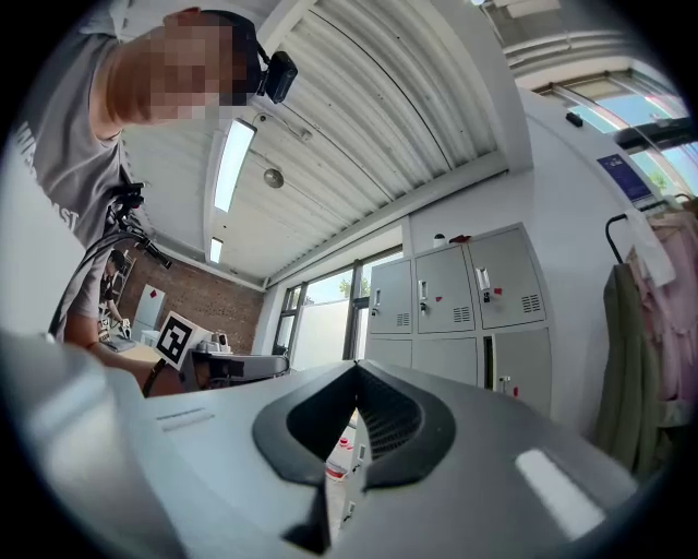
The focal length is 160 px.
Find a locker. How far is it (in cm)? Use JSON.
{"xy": [390, 282], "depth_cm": 97.5}
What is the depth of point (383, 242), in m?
2.092
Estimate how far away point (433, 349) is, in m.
0.655
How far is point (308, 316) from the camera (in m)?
3.418
